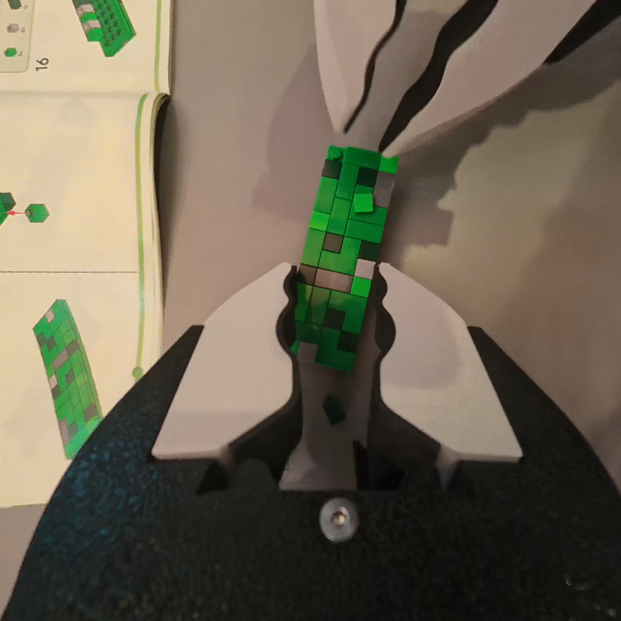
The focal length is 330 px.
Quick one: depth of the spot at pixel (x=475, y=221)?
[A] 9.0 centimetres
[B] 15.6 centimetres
[B]
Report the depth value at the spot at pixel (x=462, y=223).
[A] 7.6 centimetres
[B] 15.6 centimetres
[B]
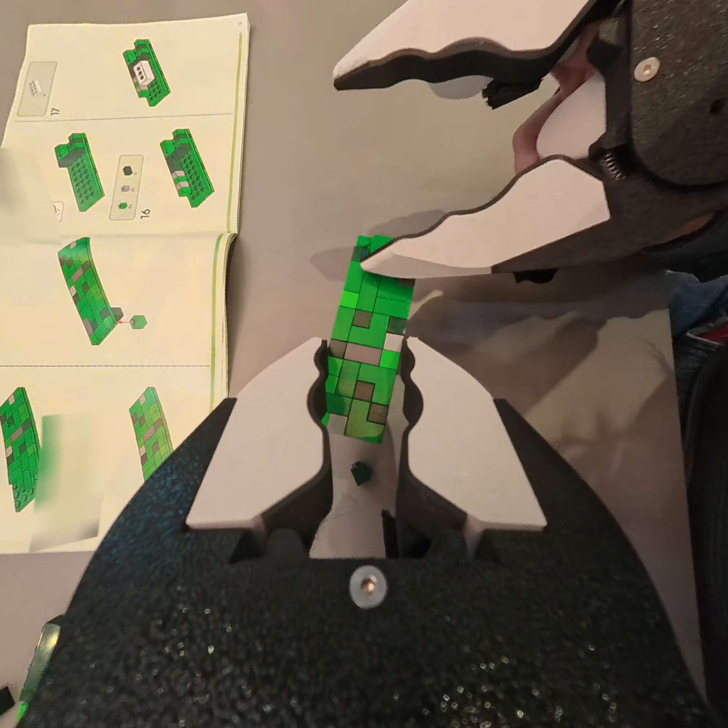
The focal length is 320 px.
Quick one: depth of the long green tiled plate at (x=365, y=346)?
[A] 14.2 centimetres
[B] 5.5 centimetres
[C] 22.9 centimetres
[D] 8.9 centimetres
[A]
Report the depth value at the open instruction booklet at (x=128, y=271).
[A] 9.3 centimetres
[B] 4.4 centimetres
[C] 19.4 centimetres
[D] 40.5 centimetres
[C]
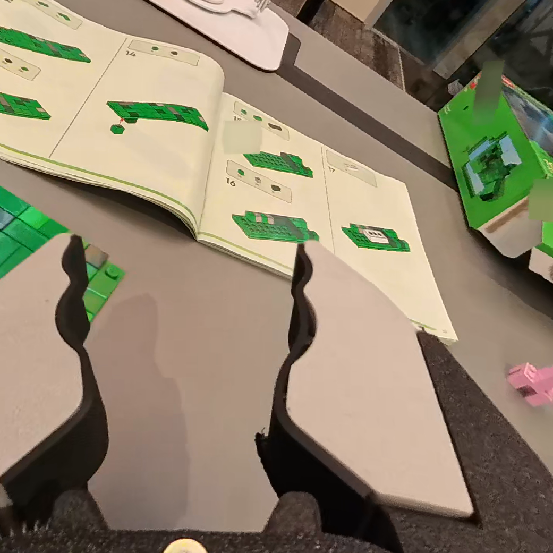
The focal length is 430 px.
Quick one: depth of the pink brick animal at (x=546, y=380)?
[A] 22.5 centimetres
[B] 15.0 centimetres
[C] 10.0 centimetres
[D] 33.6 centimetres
[D]
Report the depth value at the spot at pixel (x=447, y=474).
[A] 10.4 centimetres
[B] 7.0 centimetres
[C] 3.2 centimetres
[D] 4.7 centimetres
[B]
